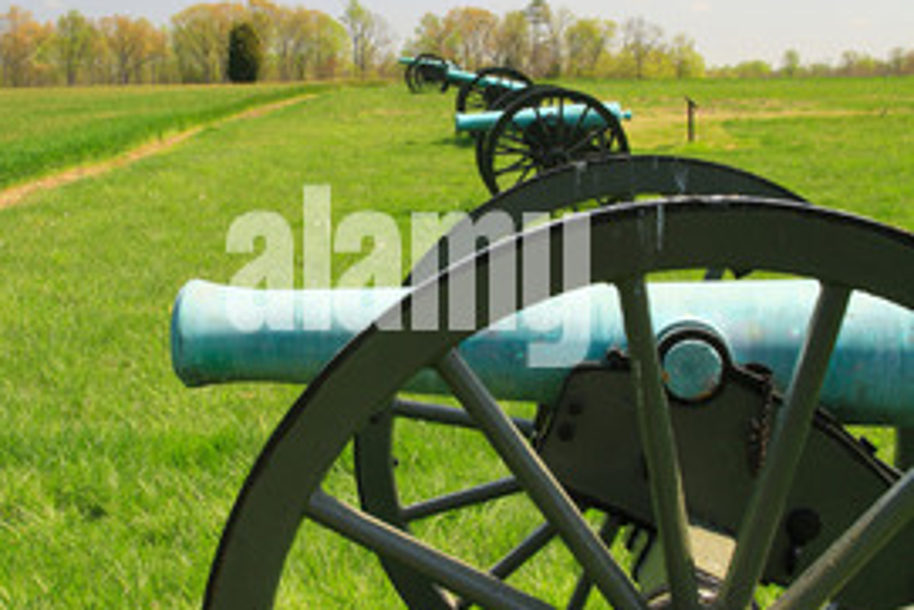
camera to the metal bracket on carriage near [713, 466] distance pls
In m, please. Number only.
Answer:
2.35
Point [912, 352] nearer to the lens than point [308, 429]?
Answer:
No.
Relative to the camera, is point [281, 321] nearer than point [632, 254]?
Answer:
No.
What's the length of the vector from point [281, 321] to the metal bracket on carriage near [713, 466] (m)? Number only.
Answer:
0.87
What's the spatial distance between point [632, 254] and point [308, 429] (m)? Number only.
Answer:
0.54
